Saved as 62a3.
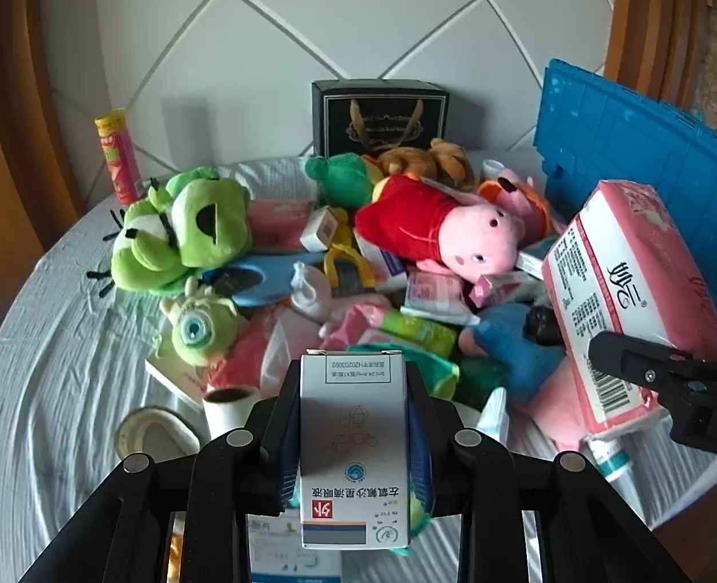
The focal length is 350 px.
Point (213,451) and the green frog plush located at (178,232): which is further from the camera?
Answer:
the green frog plush located at (178,232)
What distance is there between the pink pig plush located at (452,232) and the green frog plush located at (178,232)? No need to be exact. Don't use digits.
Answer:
eleven inches
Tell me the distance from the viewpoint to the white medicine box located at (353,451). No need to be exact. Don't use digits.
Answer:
four inches
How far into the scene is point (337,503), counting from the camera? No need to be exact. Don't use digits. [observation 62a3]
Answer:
four inches
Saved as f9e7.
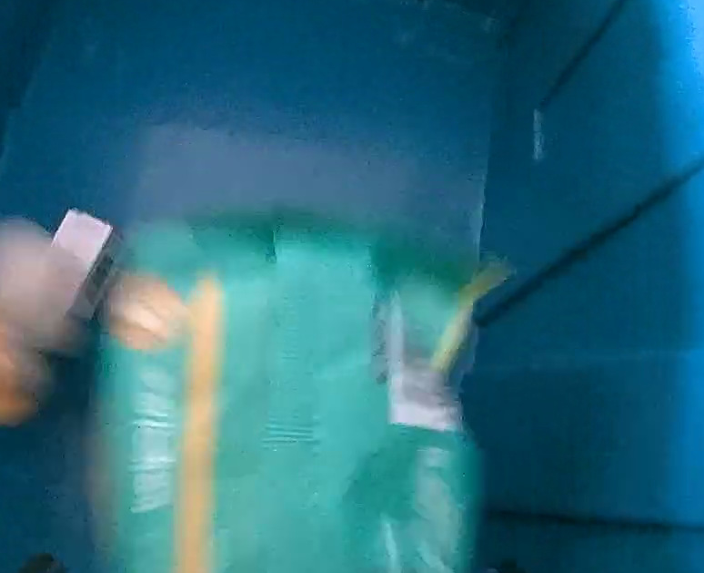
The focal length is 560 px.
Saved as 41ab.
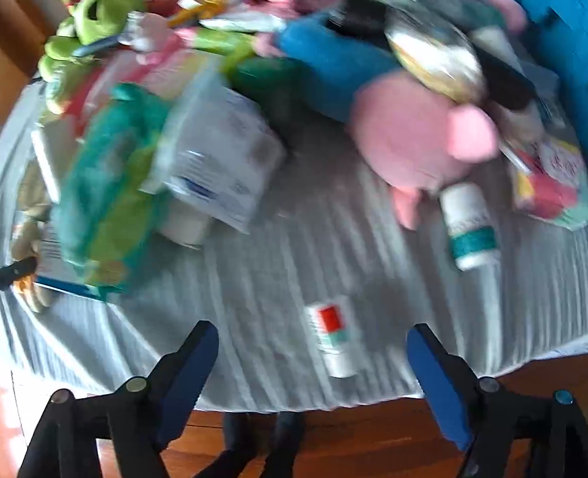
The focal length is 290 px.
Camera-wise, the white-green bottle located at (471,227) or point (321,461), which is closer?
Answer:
the white-green bottle located at (471,227)
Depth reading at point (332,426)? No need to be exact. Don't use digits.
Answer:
thirty-three inches
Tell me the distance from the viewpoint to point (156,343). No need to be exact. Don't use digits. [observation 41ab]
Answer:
eight inches
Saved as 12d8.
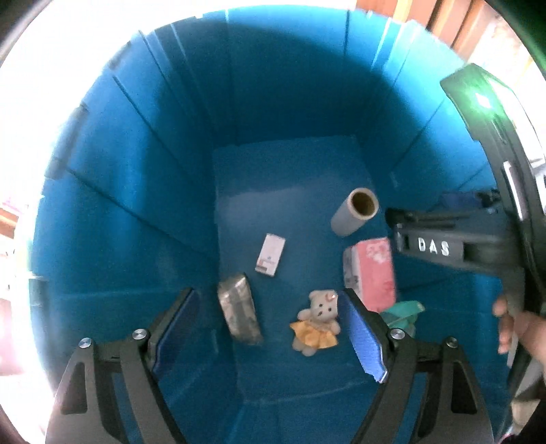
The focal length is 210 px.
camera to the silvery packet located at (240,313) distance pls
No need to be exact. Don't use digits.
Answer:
eleven inches
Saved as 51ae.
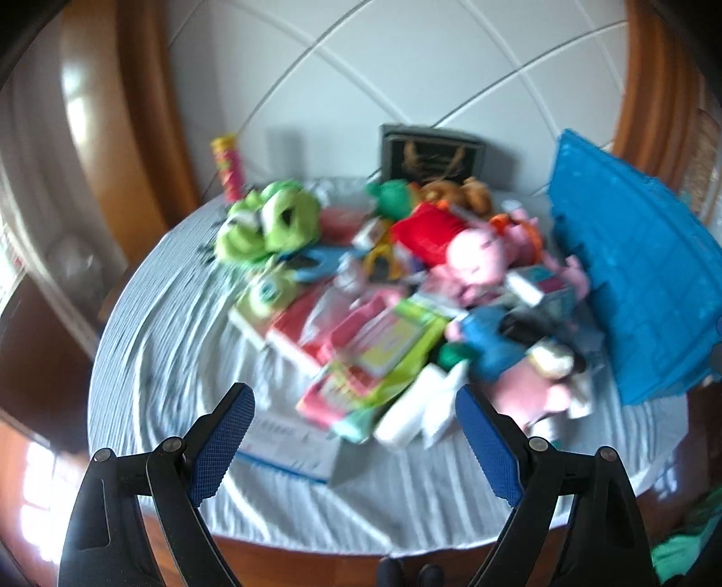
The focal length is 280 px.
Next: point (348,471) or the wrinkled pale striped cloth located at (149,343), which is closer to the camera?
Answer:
point (348,471)
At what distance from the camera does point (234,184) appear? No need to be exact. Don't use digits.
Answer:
twenty-eight inches
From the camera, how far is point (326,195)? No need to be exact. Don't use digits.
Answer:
twenty-nine inches
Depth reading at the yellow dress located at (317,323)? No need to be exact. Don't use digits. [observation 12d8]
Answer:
twelve inches
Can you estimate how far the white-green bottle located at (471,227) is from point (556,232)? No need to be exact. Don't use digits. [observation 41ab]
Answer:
four inches
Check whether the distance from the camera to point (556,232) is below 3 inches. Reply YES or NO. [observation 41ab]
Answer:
NO
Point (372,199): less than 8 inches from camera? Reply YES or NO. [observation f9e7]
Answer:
NO
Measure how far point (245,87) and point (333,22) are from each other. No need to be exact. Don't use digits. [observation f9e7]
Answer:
three inches
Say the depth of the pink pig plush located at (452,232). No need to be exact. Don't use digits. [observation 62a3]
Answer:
thirteen inches
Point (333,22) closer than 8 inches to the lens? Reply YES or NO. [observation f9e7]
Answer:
NO
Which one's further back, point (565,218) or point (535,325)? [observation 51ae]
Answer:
point (565,218)
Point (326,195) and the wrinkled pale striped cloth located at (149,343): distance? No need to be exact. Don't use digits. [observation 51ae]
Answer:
twenty-three inches
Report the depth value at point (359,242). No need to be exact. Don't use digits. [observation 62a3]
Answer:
sixteen inches
